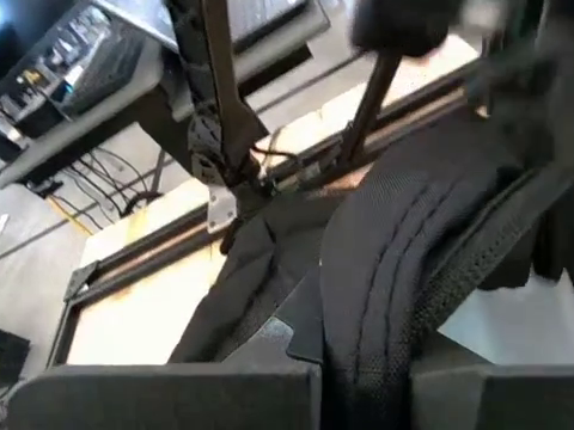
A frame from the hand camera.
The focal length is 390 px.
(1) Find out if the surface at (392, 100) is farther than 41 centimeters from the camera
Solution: Yes.
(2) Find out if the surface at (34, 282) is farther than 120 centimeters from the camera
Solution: Yes.
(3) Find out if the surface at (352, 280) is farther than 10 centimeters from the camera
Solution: No.
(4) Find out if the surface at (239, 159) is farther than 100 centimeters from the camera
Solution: No.
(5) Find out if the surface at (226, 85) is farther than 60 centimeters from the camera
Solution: No.
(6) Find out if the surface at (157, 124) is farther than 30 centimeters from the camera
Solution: Yes.
